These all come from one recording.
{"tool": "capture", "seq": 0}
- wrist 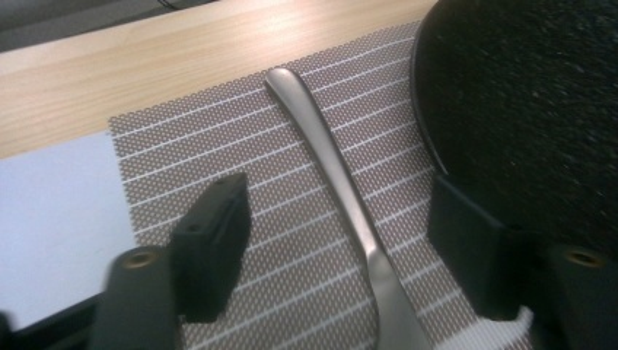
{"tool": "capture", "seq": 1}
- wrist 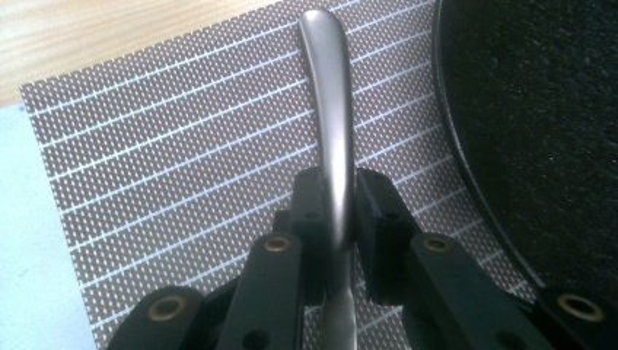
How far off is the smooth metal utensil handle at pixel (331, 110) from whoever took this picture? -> The estimated depth of the smooth metal utensil handle at pixel (331, 110) from the camera is 10.4 cm.
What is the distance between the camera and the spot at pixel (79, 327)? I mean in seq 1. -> The camera is separated from the spot at pixel (79, 327) by 9.6 cm.
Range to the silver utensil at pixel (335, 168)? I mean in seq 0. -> The camera is separated from the silver utensil at pixel (335, 168) by 14.4 cm.
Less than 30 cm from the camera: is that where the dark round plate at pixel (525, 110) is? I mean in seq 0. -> yes
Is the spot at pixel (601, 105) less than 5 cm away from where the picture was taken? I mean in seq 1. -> no
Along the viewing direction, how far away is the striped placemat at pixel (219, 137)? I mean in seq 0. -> Measured from the camera, the striped placemat at pixel (219, 137) is 15.1 cm away.
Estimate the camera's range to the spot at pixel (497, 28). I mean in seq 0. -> The distance from the camera to the spot at pixel (497, 28) is 16.8 cm.
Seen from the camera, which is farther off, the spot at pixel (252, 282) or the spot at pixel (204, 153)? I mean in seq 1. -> Out of the spot at pixel (252, 282) and the spot at pixel (204, 153), the one further from the camera is the spot at pixel (204, 153).
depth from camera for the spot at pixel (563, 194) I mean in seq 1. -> Relative to the camera, the spot at pixel (563, 194) sits at a depth of 10.4 cm.
